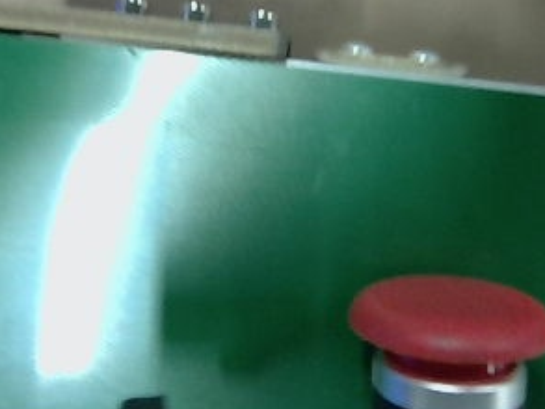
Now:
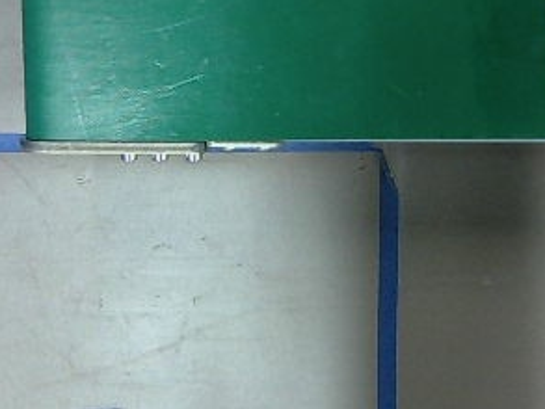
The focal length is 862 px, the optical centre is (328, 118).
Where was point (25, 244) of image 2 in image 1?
out of view
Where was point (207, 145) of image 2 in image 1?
out of view
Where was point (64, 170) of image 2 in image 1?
out of view
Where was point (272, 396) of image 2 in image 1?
out of view
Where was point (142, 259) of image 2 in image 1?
out of view
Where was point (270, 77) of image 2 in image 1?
out of view
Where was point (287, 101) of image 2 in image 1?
out of view
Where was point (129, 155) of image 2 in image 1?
out of view
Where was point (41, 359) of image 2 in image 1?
out of view
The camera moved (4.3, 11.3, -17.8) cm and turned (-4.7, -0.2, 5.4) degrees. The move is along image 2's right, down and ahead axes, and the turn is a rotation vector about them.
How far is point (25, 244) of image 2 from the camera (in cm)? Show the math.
Same point in image 1: out of view, so can't triangulate
Depth by eye: about 44.9 cm
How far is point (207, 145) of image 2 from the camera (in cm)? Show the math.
Same point in image 1: out of view, so can't triangulate
Depth by eye: about 37.5 cm
